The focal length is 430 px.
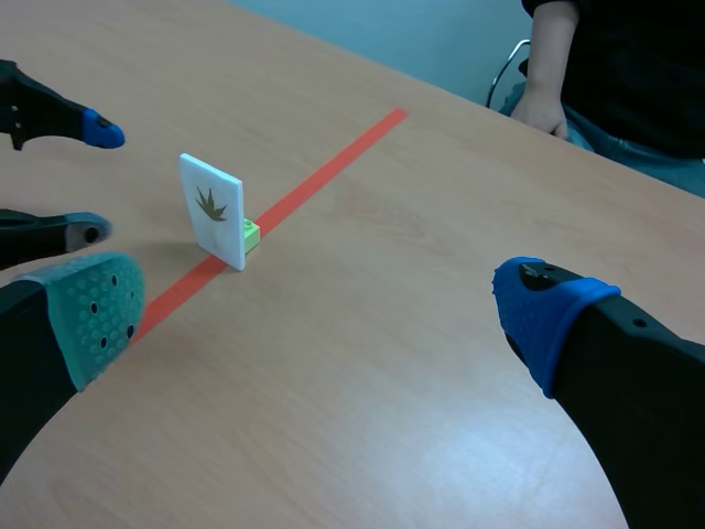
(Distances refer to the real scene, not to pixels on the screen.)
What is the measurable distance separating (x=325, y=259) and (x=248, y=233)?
73 mm

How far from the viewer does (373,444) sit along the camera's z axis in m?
0.297

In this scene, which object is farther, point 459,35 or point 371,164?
point 459,35

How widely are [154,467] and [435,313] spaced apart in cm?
23.7

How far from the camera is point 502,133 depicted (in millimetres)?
560

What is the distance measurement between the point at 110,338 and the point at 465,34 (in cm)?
115.9

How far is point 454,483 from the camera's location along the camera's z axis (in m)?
0.286

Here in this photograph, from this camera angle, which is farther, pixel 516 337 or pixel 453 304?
pixel 453 304

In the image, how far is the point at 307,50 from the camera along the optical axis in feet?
2.151

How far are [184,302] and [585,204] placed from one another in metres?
0.432

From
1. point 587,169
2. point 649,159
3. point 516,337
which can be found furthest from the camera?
point 649,159

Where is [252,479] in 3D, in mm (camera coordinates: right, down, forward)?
(-69, 140, 275)

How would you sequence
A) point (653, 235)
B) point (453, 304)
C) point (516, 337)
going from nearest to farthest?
1. point (516, 337)
2. point (453, 304)
3. point (653, 235)

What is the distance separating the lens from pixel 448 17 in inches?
40.55

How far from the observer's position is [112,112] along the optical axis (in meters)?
0.506

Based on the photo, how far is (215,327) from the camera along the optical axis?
0.341 metres

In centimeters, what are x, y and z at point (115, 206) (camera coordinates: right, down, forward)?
(-23.6, -5.4, 41.2)

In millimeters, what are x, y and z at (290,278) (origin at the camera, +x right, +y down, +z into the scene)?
(-61, 14, 379)

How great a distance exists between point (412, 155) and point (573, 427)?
329mm

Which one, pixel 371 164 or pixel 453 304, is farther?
pixel 371 164

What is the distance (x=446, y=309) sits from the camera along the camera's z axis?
376 millimetres

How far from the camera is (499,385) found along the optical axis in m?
0.335
